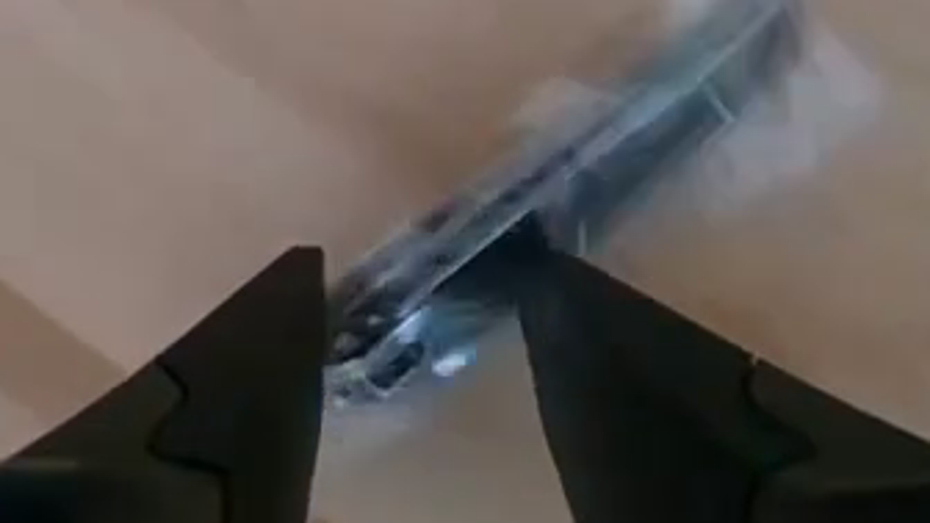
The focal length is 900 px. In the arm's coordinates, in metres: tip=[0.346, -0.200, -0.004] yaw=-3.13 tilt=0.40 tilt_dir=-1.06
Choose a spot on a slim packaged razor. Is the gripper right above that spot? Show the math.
Slim packaged razor: at (566, 200)
Spot straight below the gripper: (433, 297)
Gap right in the image ≈ 0.016 m
Gap up in the image ≈ 0.012 m
Image right, in the arm's axes = (cos(yaw), sin(yaw)) = (cos(-3.13), sin(-3.13)) = (-1.000, -0.012)
Image up, in the arm's axes = (-sin(yaw), cos(yaw)) = (0.012, -1.000)
Move = gap right × image right + gap up × image up = 0.016 × (-1.000, -0.012) + 0.012 × (0.012, -1.000) = (-0.016, -0.012) m
Target = tip + move = (0.346, -0.200) + (-0.016, -0.012) = (0.330, -0.212) m
Distance to move = √((-0.016)² + (-0.012)²) = 0.02000 m
Lined up (within 0.02 m)? 0.02000 ≥ 0.02, so no
